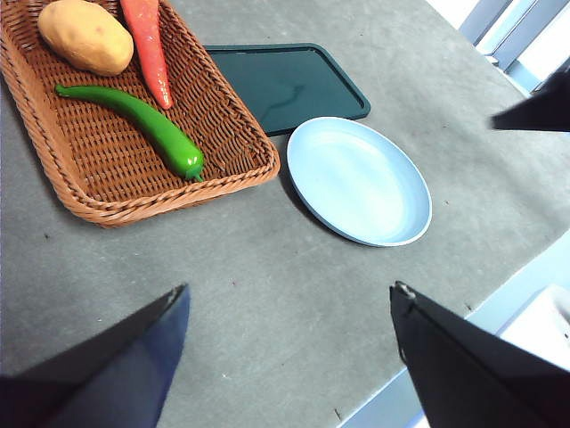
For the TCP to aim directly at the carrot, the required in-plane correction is 6.1 in to the left and 3.3 in up.
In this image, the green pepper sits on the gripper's left.
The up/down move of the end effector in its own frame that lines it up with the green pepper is 0.8 in up.
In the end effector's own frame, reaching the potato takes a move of 7.8 in to the left, 3.7 in up and 12.4 in forward.
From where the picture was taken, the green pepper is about 15.6 in away.
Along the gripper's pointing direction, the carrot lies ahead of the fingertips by 14.2 in.
